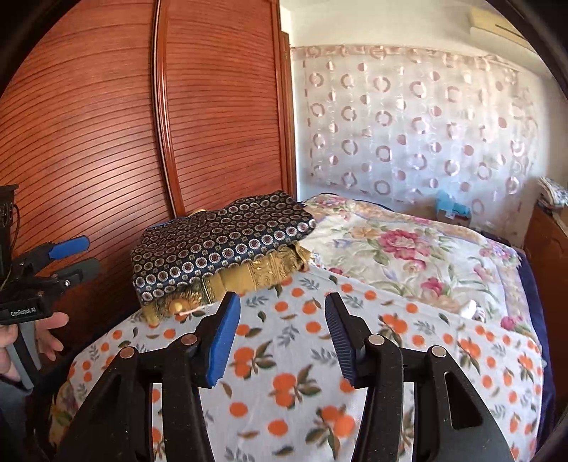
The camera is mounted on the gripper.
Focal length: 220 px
> Say the depth of the spot at (328, 84). Report lengths in inches.
It's 64.1 inches away.
> What's the camera's distance to the spot at (258, 385)? Report lengths in inches.
About 8.8 inches.
> Depth estimate for the spot at (363, 145), please. Report lengths in inches.
That's 68.5 inches.
> Say the depth of the spot at (371, 322). Report lengths in inches.
I'd estimate 11.8 inches.
> Find the depth of the spot at (125, 261). Report lengths in inches.
Roughly 26.8 inches from the viewpoint.
> please estimate depth for the spot at (105, 198)
Report lengths in inches.
The camera is 21.9 inches from the spot at (105, 198).
